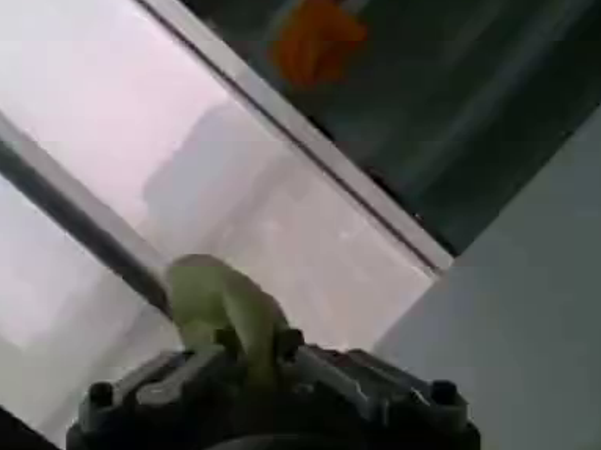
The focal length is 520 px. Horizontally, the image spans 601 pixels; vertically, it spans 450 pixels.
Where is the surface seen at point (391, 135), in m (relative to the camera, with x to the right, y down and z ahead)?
(0.252, -0.256, 1.524)

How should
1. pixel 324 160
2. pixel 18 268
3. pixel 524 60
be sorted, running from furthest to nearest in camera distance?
1. pixel 18 268
2. pixel 324 160
3. pixel 524 60

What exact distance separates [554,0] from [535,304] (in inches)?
40.87

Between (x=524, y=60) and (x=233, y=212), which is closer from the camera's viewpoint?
(x=524, y=60)

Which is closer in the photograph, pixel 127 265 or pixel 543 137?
pixel 543 137

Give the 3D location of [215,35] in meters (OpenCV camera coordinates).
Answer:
(-0.164, -0.365, 0.973)

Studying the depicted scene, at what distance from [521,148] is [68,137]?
4.601ft

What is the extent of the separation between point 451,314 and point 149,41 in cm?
137.4

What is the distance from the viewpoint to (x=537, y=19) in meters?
1.266

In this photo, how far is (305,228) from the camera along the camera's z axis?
1767 mm

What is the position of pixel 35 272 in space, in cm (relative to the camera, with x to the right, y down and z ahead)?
(-94.2, 16.9, 172.8)

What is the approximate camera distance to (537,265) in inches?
21.07

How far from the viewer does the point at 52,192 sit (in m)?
1.669

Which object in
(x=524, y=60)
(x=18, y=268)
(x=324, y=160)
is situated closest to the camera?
(x=524, y=60)

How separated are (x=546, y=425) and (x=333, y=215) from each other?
1.373m

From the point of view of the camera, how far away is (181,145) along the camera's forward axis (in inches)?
65.77

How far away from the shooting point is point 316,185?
173.1 cm

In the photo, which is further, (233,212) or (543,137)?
(233,212)

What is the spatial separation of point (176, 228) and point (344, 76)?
29.06 inches

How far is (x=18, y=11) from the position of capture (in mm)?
1535

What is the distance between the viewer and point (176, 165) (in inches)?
66.37

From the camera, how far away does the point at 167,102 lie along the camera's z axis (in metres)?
1.638

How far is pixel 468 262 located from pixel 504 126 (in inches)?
41.30
